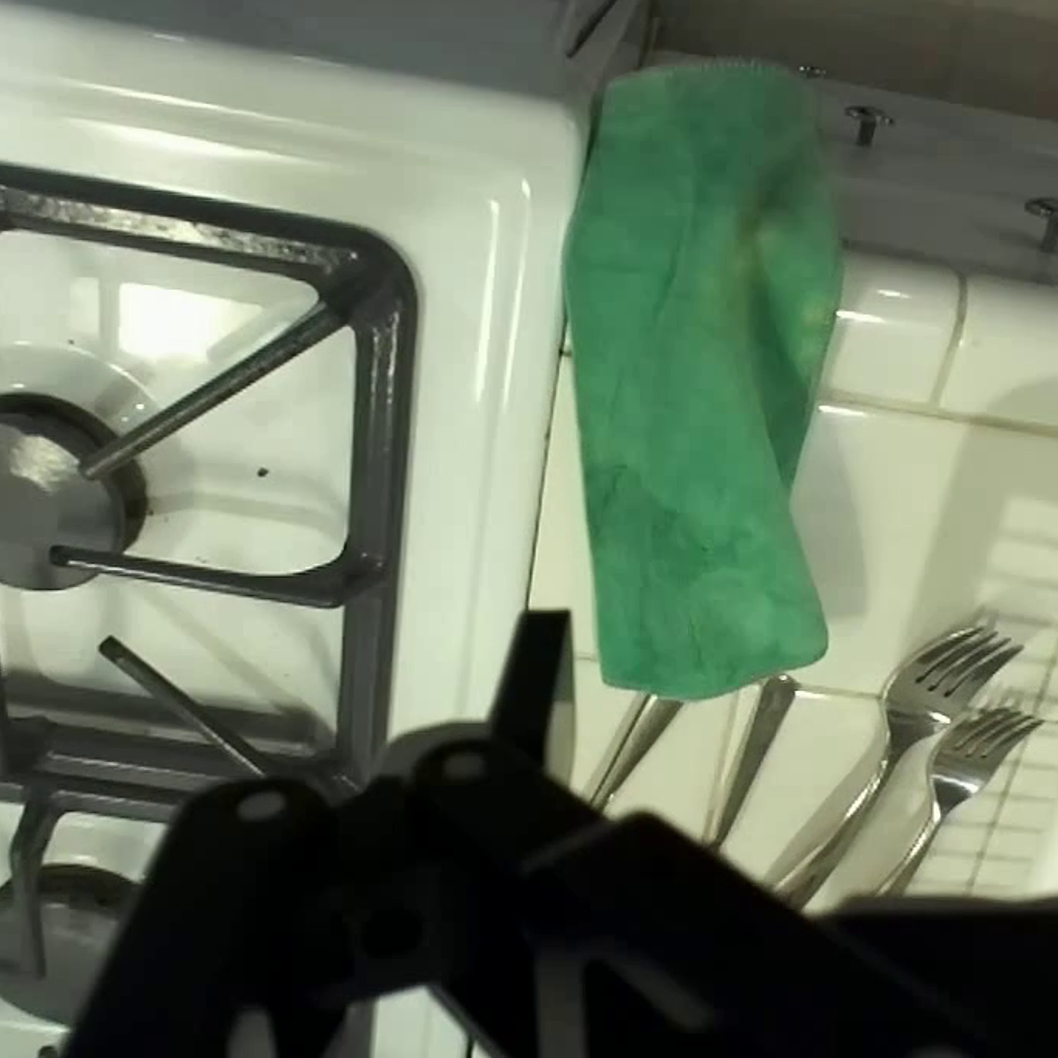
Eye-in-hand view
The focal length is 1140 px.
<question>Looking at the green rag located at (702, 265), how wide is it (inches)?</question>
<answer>3.0in</answer>
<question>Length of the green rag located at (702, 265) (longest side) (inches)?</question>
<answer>7.8in</answer>
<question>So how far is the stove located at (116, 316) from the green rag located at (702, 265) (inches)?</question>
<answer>8.1in</answer>
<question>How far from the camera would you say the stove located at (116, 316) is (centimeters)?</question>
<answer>38.5cm</answer>
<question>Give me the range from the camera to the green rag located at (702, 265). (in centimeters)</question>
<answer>33.0cm</answer>
